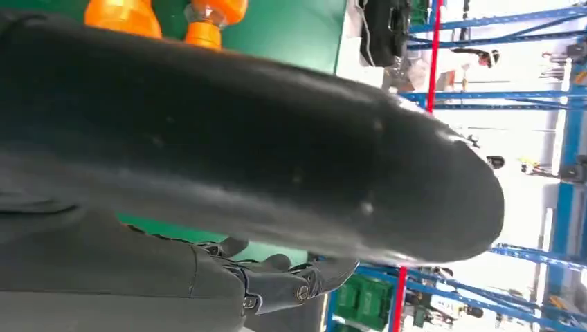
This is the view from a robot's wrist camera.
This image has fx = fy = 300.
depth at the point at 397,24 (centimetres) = 123.0
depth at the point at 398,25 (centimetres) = 122.9
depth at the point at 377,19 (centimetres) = 117.4
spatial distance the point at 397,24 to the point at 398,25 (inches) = 0.3
